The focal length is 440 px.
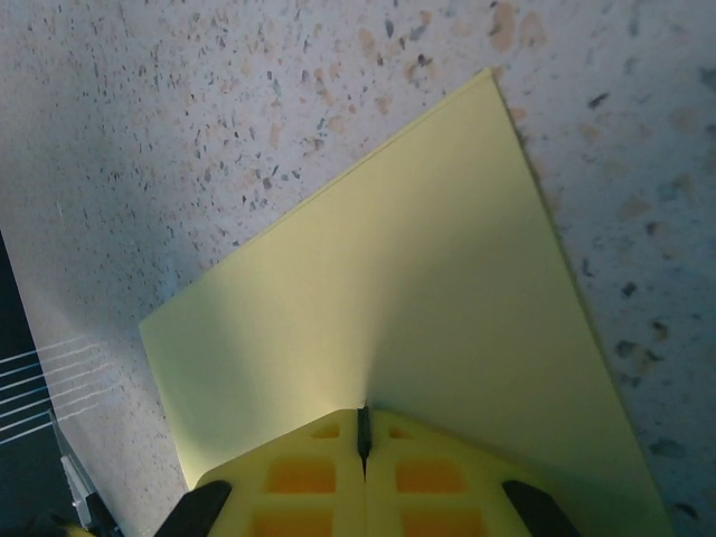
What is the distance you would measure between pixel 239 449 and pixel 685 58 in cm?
15.6

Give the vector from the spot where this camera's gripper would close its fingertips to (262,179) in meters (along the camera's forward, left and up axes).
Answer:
(0.010, 0.024, 0.057)

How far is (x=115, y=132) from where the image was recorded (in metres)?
0.164

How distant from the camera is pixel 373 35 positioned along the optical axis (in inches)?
2.78

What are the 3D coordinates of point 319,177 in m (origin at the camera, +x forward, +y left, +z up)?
(0.088, 0.008, 0.019)

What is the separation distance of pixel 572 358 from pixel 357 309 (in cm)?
4.2

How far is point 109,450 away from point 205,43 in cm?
35.2

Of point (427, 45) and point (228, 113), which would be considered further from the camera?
point (228, 113)

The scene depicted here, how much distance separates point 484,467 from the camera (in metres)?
0.067

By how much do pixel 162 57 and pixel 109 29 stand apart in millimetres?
41

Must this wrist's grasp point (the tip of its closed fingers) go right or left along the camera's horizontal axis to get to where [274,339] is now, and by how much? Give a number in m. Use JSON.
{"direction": "left", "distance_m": 0.024}

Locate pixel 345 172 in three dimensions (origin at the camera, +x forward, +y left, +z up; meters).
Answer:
(0.083, 0.003, 0.019)

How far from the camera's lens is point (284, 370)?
0.383ft

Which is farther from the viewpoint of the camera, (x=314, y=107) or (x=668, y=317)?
(x=314, y=107)

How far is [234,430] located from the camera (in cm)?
15.1

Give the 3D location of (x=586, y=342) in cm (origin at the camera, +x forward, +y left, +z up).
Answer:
(5.8, -3.1, -0.9)

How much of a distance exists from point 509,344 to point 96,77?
6.99 inches

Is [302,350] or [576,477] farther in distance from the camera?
[302,350]

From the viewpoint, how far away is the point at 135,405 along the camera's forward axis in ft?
0.804

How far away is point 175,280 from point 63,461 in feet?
2.062

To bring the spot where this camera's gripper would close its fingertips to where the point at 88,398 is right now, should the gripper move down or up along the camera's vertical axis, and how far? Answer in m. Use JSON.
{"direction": "down", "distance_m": 0.068}

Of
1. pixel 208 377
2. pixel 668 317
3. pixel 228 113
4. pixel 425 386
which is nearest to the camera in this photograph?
pixel 668 317

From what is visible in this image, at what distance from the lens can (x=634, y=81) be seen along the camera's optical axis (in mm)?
48

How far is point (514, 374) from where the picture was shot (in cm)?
6.8

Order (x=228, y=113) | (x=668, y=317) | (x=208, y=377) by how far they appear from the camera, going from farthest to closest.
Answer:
(x=208, y=377), (x=228, y=113), (x=668, y=317)

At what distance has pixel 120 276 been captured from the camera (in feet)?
0.673

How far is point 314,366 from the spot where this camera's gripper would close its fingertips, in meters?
0.021
